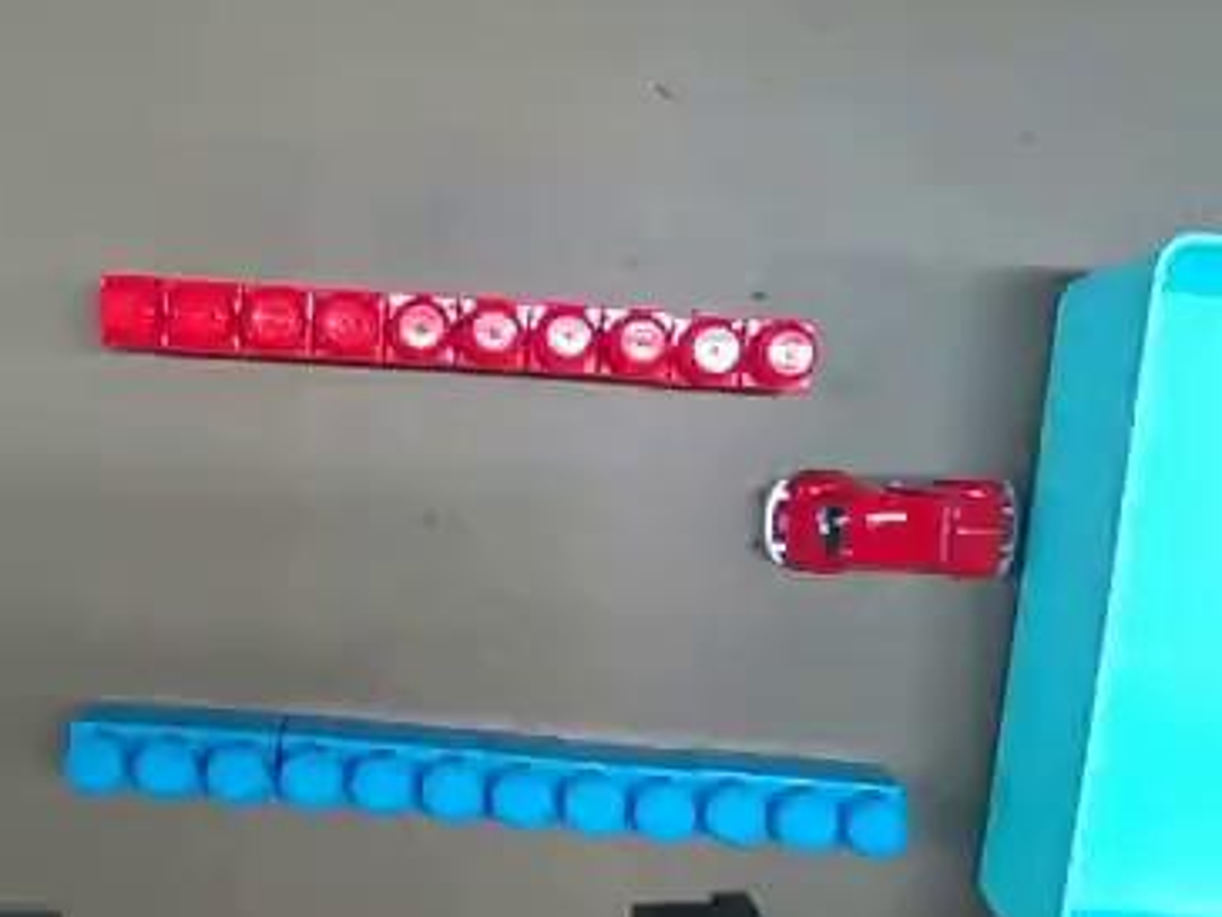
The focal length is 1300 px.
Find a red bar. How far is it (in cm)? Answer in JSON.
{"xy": [461, 330], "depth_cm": 54.7}
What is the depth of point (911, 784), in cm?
62.0
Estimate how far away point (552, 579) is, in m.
0.611
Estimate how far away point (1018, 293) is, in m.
0.596
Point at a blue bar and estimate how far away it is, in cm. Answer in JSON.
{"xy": [488, 780], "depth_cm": 55.8}
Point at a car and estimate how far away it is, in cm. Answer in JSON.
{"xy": [887, 529], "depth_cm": 58.9}
